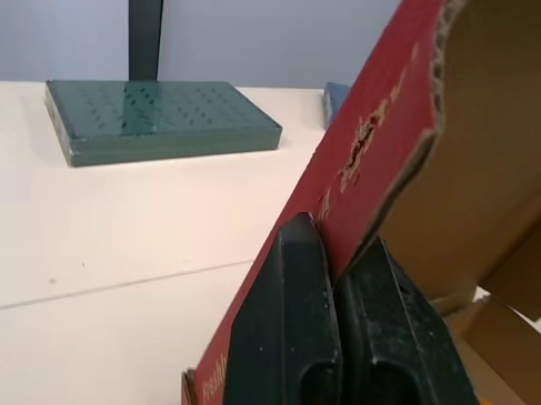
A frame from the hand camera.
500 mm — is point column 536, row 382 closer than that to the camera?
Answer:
Yes.
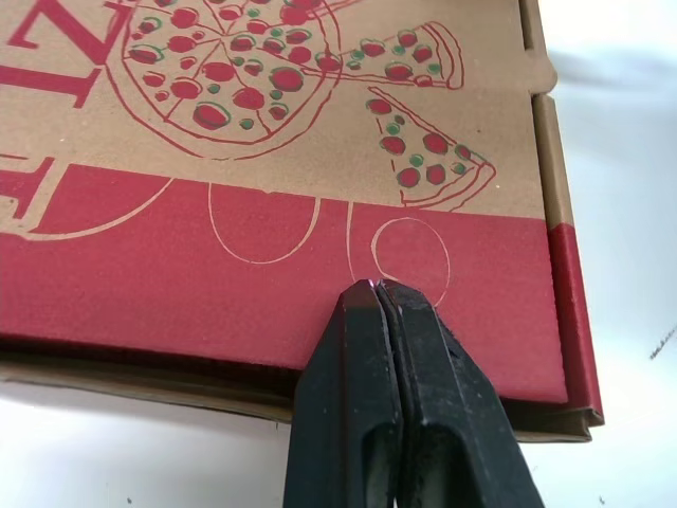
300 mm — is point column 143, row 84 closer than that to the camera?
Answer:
Yes.
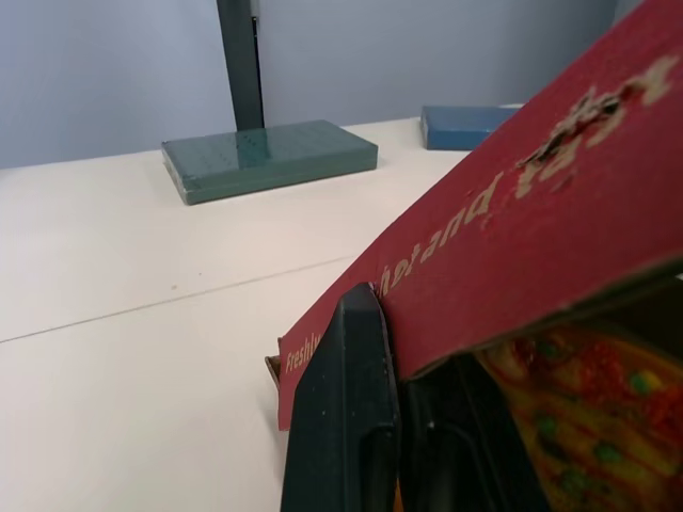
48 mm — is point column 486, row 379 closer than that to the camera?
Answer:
No.
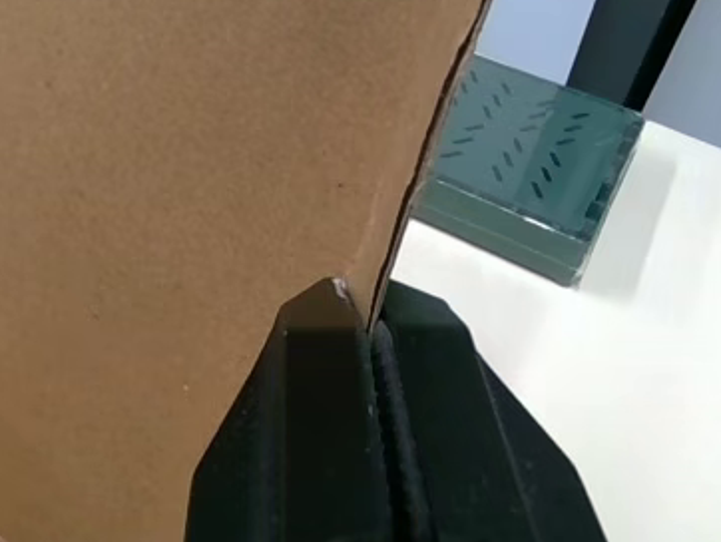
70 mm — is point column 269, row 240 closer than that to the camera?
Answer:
No.
